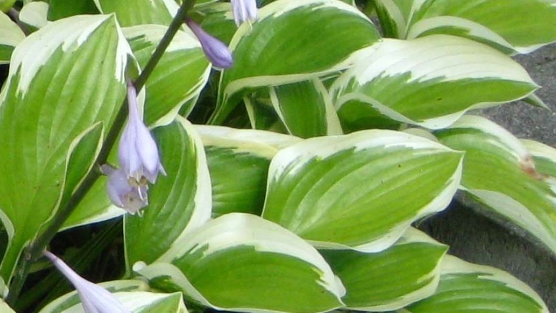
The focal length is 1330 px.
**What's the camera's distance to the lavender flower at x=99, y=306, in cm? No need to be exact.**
~59 centimeters

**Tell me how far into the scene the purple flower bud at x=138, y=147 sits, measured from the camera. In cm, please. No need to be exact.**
~52 centimeters

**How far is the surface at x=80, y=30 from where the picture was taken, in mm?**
~701 millimeters

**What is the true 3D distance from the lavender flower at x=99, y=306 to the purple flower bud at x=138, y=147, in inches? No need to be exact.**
~4 inches

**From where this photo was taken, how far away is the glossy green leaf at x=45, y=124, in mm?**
~696 millimeters

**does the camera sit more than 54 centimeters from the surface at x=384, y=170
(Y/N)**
Y

